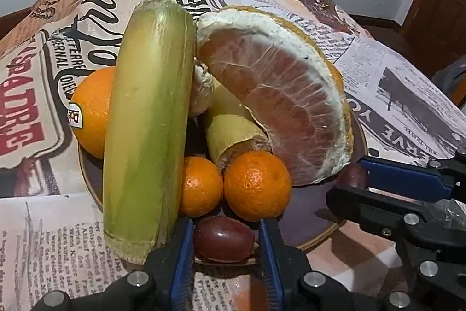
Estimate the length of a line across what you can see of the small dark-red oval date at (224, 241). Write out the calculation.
True size ≈ 2.1 cm
Opposite edges: (224, 215), (224, 264)
Apparent size = 264 - 215 = 49 px
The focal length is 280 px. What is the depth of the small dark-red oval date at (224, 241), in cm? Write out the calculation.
Depth = focal length * true size / apparent size = 280 * 2.1 / 49 = 12.0 cm
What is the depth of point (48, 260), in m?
0.119
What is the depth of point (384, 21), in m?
1.839
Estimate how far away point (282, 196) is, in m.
0.140
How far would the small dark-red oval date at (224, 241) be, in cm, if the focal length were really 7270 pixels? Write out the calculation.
Depth = focal length * true size / apparent size = 7270 * 2.1 / 49 = 311.6 cm
